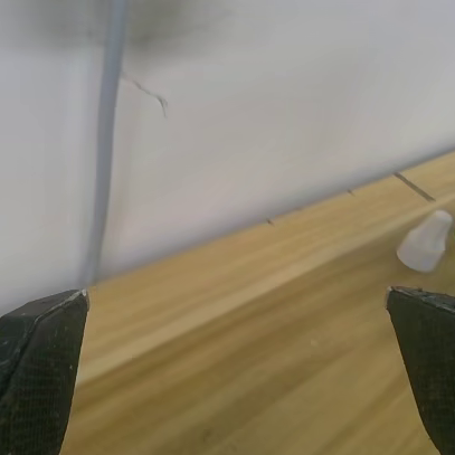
wondering how long the small translucent white cap is
[cm] Approx. 4.4 cm
How wide is the small translucent white cap, so I know how far to open the claw? [cm] Approx. 2.6 cm
